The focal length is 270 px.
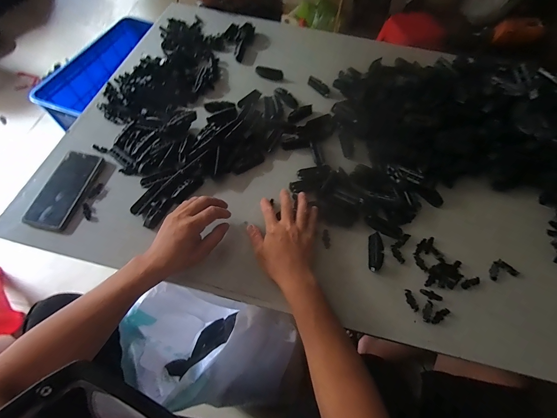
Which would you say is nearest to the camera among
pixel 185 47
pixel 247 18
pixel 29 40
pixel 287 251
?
pixel 287 251

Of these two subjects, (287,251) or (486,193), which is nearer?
(287,251)

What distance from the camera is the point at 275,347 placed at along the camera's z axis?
74.1 centimetres

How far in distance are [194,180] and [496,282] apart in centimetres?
58.1

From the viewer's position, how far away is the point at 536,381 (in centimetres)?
42.8

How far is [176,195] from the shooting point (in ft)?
1.66

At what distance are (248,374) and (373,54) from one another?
3.001ft

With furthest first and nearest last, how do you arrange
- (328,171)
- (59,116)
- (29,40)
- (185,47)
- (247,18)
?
1. (29,40)
2. (59,116)
3. (247,18)
4. (185,47)
5. (328,171)

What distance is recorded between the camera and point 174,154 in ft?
1.78

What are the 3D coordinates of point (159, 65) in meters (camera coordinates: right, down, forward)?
(-0.282, -0.340, 0.640)

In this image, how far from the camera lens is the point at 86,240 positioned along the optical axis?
0.47 meters

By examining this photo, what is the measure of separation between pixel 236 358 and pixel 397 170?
0.51m

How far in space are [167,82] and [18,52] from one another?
4.694 ft

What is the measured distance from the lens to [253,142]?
56.4 centimetres

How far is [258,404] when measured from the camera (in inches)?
27.89

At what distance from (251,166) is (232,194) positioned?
75 mm

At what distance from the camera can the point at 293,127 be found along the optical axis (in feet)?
1.99

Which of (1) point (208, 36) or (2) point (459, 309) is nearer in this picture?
(2) point (459, 309)

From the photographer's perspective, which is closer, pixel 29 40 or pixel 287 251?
pixel 287 251

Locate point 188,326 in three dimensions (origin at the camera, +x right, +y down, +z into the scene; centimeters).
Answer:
(-22.2, 29.1, 66.5)

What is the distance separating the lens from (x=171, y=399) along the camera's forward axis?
483mm

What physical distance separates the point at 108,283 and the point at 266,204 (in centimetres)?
27.6

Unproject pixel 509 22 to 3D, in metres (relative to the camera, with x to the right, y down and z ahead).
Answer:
(1.183, -0.954, 1.380)
